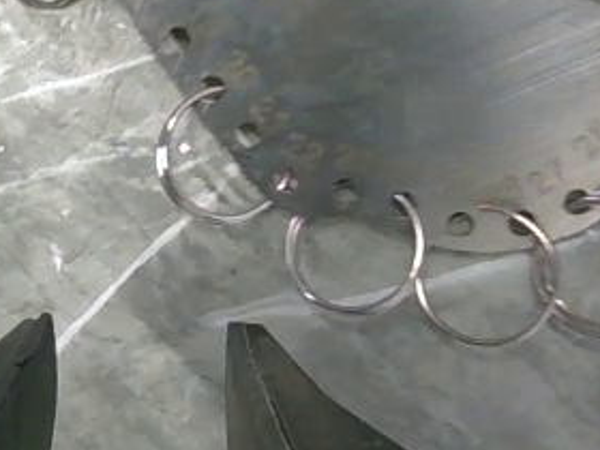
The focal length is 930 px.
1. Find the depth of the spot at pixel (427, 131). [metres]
Roughly 0.155 m from the viewpoint.
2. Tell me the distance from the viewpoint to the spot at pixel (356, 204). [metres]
Approximately 0.160 m.
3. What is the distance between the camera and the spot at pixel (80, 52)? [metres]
About 0.155 m from the camera.
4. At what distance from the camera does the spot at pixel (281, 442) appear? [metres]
It's roughly 0.091 m from the lens.
